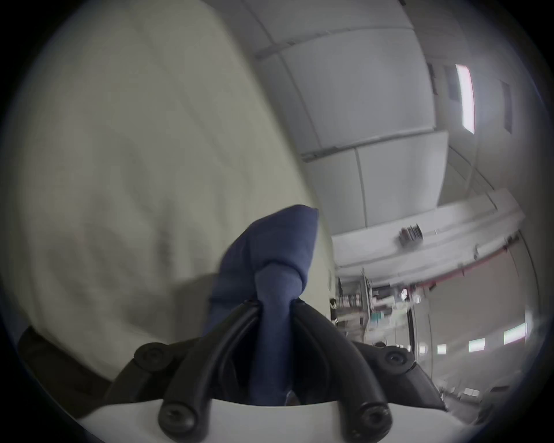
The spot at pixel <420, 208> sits 159.6 cm from the camera.
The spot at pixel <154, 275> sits 15.5 cm from the camera.
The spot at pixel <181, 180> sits 21.6 cm from the camera.
